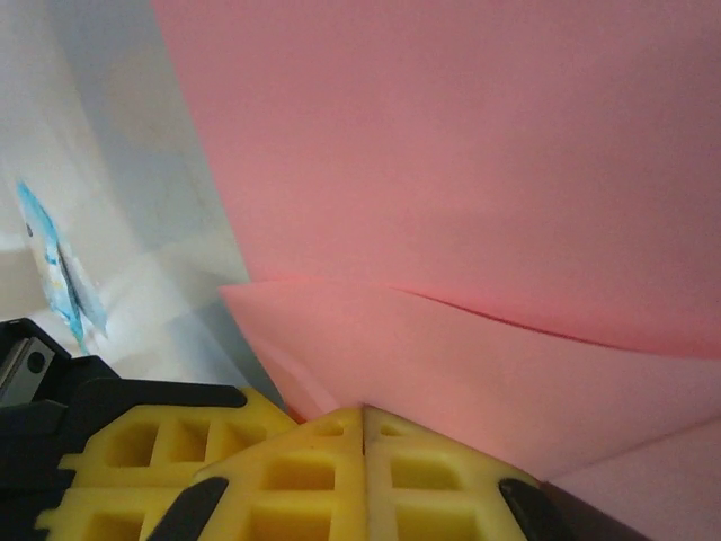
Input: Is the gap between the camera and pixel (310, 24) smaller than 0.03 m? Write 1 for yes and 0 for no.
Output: 0
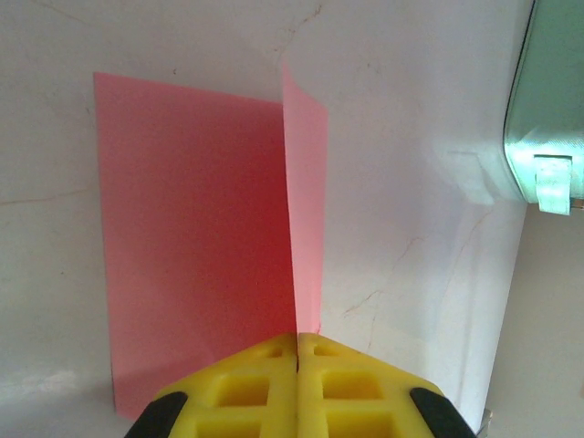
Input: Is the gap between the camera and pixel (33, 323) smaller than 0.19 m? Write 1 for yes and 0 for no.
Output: 1
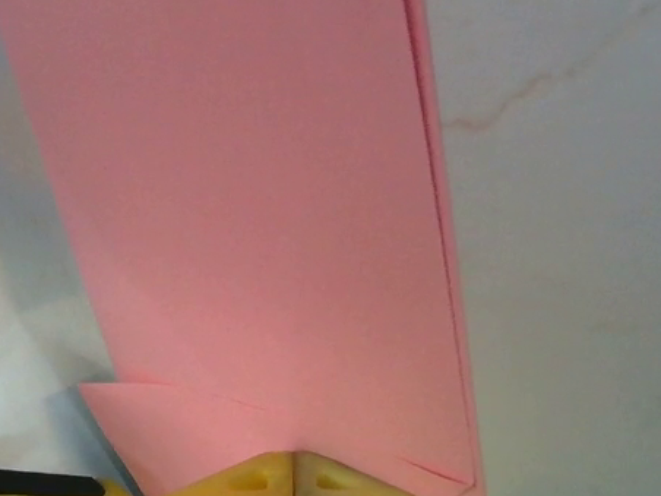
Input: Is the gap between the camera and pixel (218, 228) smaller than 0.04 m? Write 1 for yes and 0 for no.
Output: 0
